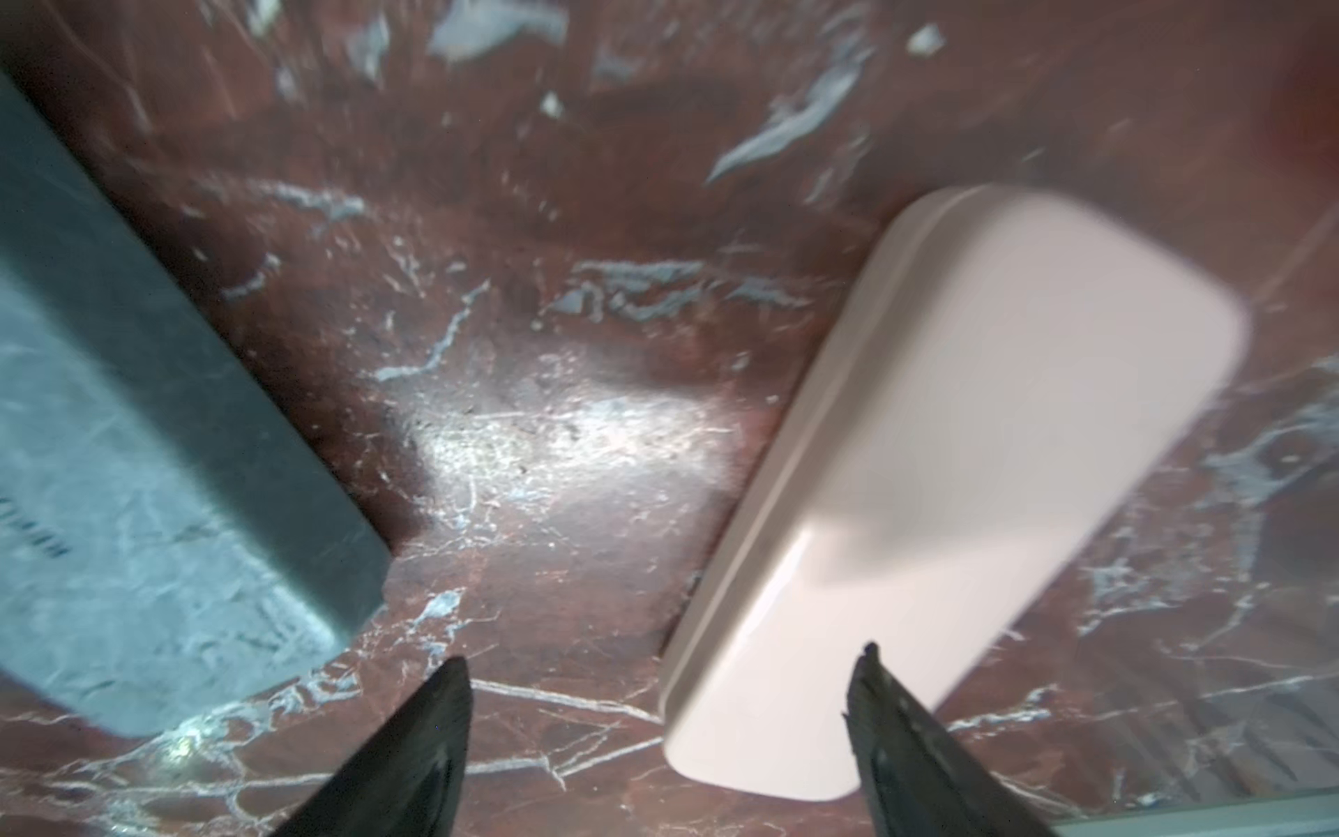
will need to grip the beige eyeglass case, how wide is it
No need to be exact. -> 7 cm
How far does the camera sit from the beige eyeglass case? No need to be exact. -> 9 cm
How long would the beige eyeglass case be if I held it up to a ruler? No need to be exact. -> 16 cm
